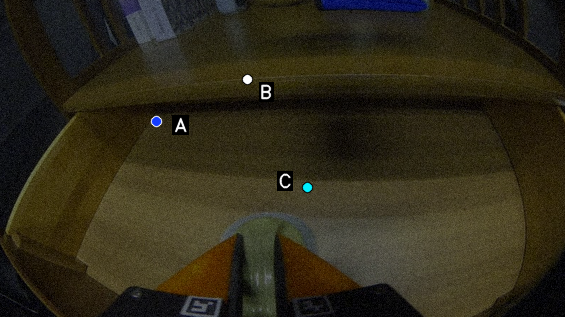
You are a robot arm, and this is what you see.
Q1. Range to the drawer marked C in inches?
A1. 7.9

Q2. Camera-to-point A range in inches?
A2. 12.0

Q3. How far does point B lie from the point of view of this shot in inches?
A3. 5.1

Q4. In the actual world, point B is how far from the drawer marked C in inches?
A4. 4.6

